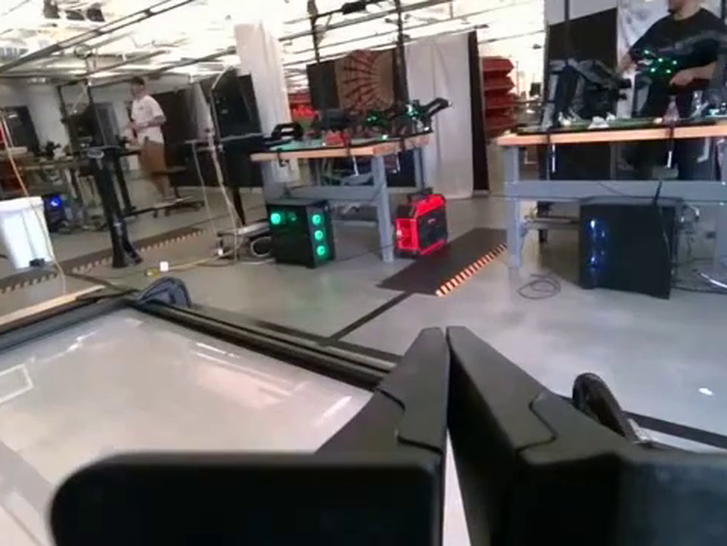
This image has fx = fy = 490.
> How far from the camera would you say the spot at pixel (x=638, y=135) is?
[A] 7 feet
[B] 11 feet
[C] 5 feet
[A]
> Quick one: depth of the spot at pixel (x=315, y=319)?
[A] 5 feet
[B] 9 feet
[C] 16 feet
[B]
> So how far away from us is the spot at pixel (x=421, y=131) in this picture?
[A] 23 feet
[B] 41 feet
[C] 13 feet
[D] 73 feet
[C]
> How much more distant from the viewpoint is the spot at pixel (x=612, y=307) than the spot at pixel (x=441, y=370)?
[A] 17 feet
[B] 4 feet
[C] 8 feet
[C]
